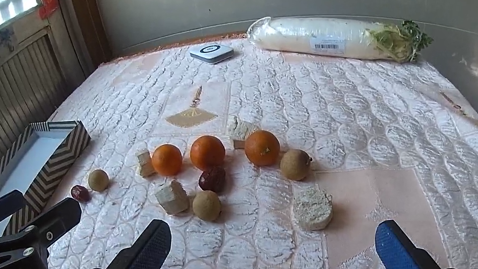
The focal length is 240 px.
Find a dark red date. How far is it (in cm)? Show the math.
Position in the image: (213, 178)
Edges: (200, 176), (224, 180)
Apparent span = √((224 − 200)² + (180 − 176)²) = 24 px
Actual span ≈ 2.2 cm
Depth = focal length × actual span ÷ apparent span = 240 × 2.2 ÷ 24 = 22.0 cm
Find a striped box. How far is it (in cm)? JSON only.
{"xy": [77, 141], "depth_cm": 27.0}
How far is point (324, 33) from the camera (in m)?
0.369
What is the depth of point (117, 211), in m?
0.206
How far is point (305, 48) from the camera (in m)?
0.401
